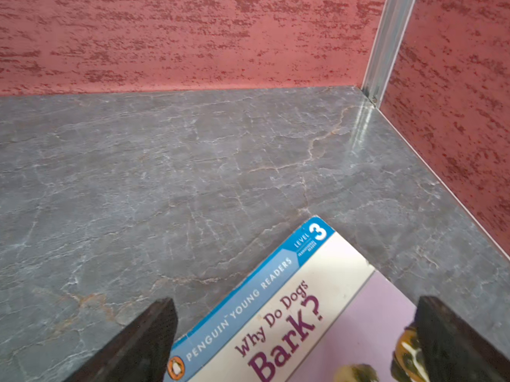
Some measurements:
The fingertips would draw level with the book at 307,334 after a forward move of 4.4 cm.
